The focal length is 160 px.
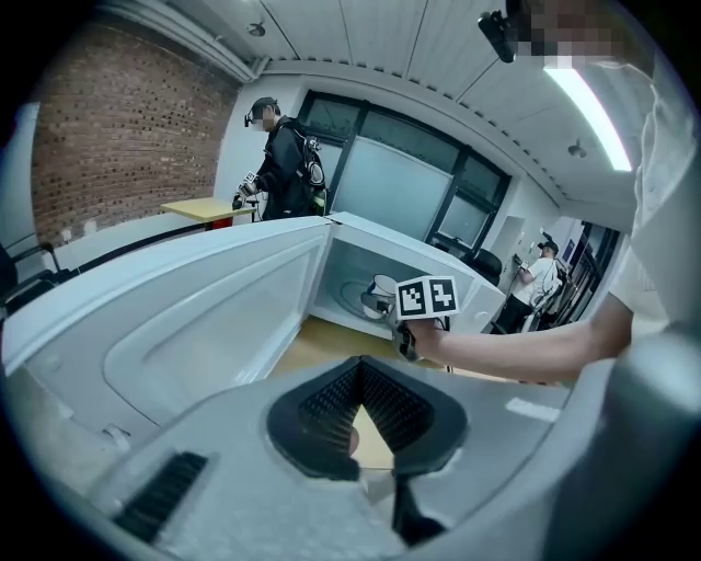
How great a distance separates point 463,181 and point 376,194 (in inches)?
57.44

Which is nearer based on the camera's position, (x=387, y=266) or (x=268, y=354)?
(x=268, y=354)

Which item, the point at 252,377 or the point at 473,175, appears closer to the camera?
the point at 252,377

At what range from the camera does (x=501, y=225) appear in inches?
81.67

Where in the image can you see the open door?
(165, 317)

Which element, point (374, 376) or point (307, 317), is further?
point (307, 317)

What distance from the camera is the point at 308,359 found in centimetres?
30.8

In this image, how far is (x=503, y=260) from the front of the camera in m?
1.932

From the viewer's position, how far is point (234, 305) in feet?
0.426

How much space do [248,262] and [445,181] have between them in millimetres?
2966

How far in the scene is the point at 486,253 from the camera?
3.857ft

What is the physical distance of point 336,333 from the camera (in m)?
0.397

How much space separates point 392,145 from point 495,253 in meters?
2.297

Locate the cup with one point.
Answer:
(385,285)

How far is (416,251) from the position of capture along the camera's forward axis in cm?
31.6

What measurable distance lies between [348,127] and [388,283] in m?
2.724

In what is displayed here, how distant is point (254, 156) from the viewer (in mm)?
1841

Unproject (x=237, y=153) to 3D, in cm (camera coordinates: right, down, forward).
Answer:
(-172.5, -186.8, 180.5)

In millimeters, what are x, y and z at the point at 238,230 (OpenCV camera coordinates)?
(-95, -40, 118)

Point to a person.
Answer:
[280,164]
